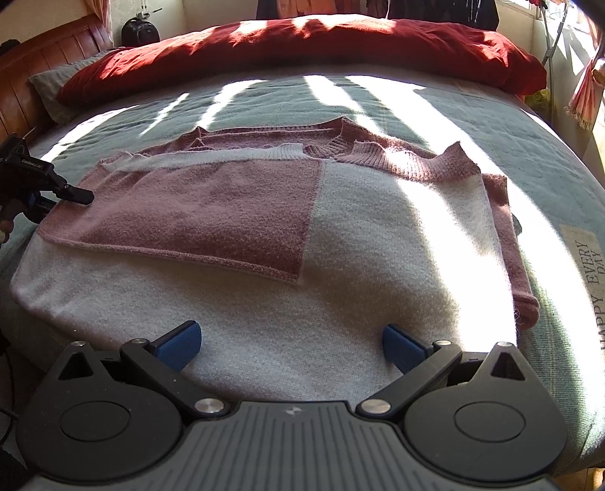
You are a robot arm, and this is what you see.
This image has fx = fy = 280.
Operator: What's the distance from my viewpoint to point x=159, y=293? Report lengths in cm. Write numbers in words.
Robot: Seventeen centimetres.
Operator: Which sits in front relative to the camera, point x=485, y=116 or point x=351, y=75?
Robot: Point x=485, y=116.
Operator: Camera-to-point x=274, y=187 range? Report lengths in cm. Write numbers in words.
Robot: Twenty-one centimetres.
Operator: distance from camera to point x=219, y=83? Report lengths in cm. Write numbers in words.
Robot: Fifty-nine centimetres.
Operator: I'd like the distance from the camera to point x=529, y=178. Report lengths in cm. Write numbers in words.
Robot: Twenty-five centimetres.
